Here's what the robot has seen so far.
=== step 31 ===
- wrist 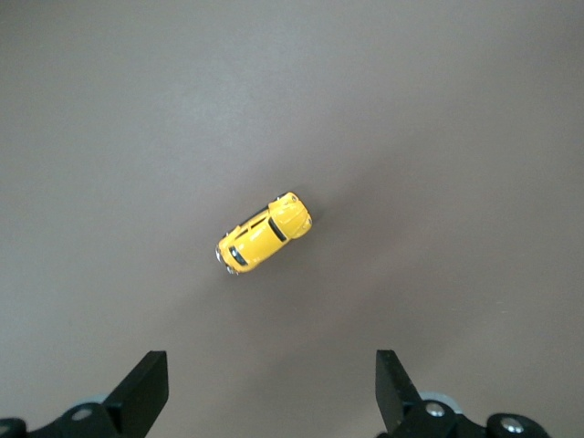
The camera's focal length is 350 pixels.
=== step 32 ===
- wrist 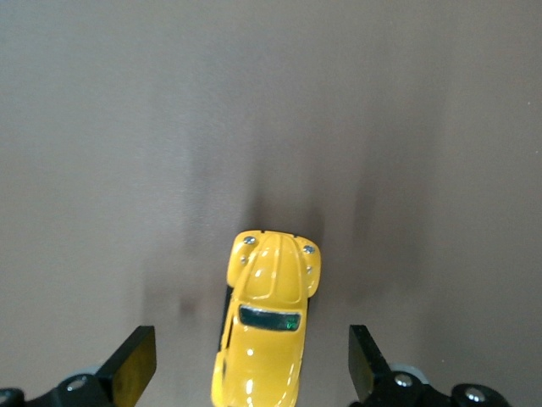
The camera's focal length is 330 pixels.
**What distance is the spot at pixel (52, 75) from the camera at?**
~171 mm

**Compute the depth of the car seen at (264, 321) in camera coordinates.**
~151 mm

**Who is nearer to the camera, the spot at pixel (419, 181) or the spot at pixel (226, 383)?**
the spot at pixel (226, 383)

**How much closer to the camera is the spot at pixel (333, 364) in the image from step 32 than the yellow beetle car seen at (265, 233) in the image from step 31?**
183 mm

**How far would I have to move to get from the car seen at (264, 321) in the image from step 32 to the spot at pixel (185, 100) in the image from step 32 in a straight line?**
~120 mm

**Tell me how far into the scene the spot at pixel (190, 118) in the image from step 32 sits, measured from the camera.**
~176 mm

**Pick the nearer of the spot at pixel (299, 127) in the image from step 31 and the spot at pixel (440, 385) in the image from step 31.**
the spot at pixel (299, 127) in the image from step 31

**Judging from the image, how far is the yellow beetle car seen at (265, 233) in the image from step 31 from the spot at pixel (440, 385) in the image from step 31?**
~320 mm

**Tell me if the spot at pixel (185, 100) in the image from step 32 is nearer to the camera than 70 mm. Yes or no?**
no

